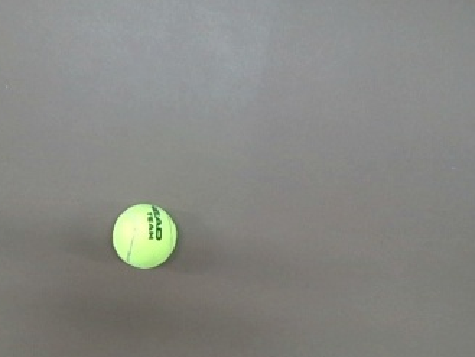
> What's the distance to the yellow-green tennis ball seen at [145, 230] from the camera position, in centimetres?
55.5 centimetres or so.
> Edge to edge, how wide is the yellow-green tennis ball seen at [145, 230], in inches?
About 2.5 inches.
